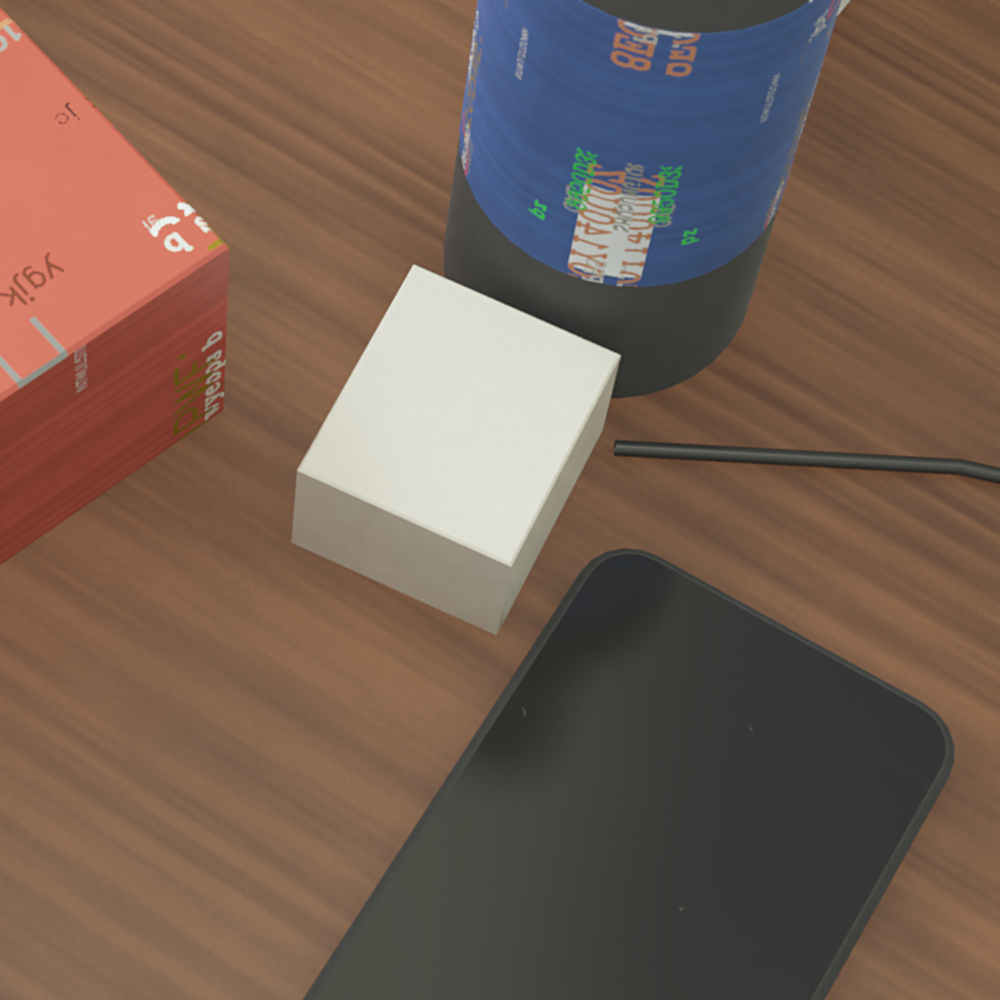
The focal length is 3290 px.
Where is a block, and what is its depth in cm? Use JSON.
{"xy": [453, 449], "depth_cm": 57.7}
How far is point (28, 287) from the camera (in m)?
0.551
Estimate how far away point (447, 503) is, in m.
0.572
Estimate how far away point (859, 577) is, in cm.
60.5
